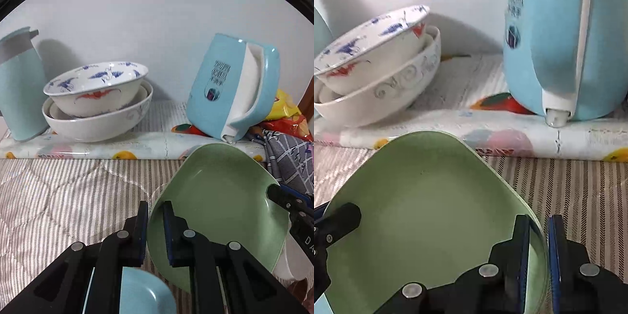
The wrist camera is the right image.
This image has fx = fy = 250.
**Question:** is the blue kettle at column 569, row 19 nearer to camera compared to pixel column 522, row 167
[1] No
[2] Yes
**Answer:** [2] Yes

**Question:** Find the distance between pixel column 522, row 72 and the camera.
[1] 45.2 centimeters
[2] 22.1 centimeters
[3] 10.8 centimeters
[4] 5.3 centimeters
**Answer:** [2] 22.1 centimeters

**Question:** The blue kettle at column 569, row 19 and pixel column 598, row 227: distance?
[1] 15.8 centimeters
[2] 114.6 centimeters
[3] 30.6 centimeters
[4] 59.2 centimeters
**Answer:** [1] 15.8 centimeters

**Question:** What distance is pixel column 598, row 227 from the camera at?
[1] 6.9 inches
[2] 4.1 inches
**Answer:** [1] 6.9 inches

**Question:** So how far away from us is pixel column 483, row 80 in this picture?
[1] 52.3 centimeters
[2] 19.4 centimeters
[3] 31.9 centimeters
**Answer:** [3] 31.9 centimeters

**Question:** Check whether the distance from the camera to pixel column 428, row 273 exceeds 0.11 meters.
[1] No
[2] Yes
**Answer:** [2] Yes

